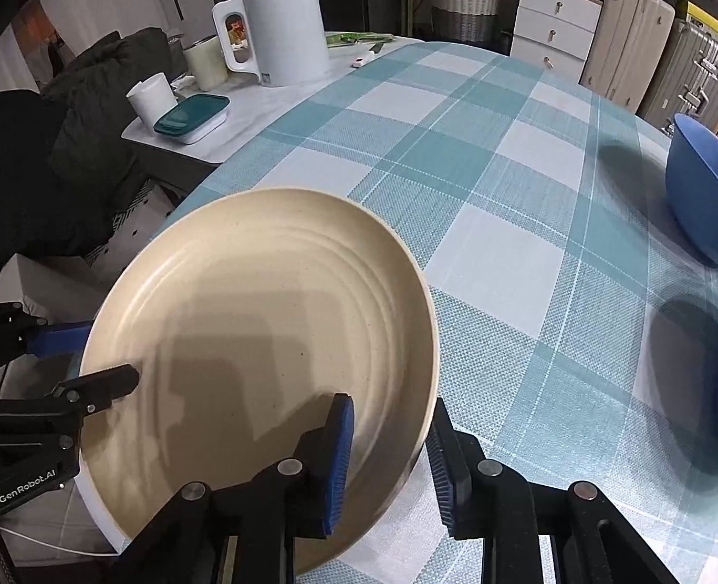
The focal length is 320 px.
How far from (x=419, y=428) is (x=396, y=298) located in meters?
0.06

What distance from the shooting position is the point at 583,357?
0.486ft

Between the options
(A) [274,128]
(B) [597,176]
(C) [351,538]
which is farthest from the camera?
(A) [274,128]

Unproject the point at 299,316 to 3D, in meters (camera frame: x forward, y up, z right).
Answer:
(0.155, -0.012, -0.029)

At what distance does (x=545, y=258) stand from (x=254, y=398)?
0.615ft

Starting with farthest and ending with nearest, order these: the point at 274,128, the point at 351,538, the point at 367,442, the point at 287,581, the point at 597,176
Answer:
the point at 274,128, the point at 597,176, the point at 367,442, the point at 351,538, the point at 287,581

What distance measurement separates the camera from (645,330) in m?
0.15

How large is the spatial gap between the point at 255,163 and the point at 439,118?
16.9 centimetres

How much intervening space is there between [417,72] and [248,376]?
373 millimetres

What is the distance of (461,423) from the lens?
0.14 metres

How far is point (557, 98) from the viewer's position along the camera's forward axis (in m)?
0.29

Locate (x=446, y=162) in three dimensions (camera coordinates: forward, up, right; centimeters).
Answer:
(23.0, 10.2, 6.5)

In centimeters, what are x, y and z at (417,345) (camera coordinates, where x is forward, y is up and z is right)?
(12.5, -2.1, 2.3)

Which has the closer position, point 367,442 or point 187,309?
point 367,442

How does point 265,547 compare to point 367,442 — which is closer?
point 265,547

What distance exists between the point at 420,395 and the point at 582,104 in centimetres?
42.1

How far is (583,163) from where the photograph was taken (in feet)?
0.74

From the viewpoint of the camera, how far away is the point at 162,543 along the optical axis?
4.6 centimetres

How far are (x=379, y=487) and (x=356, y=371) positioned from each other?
0.05 metres

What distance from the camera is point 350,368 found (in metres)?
0.14

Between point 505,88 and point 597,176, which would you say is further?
point 505,88

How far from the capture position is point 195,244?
18.2 centimetres

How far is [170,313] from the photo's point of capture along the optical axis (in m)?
0.17
